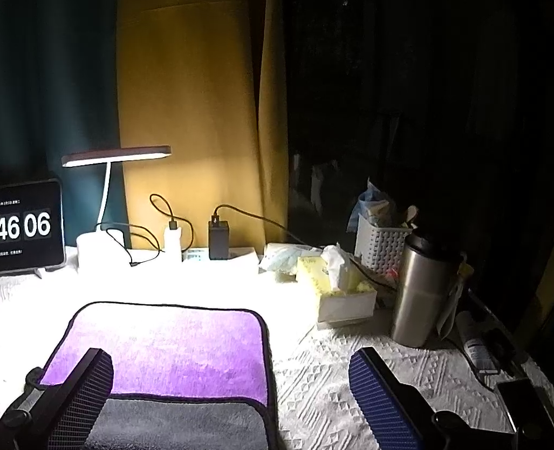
1. what is distance of point x=204, y=307 to the camera
51.5 cm or so.
2. Can you tell how far point x=412, y=91 is from the camera?
Looks like 64.2 cm.
3. Is the camera closer to point x=220, y=96 than to point x=197, y=393?
No.
4. Report the depth value at point x=297, y=164.
Its depth is about 67.7 cm.
5. Does point x=60, y=71 sit beyond the 20 cm mark from the camera?
Yes.
6. How far is point x=246, y=329 from me, looking through this camera?
Estimated at 47.9 cm.
7. Distance, point x=60, y=71 to point x=220, y=96?
Estimated: 32.8 cm.
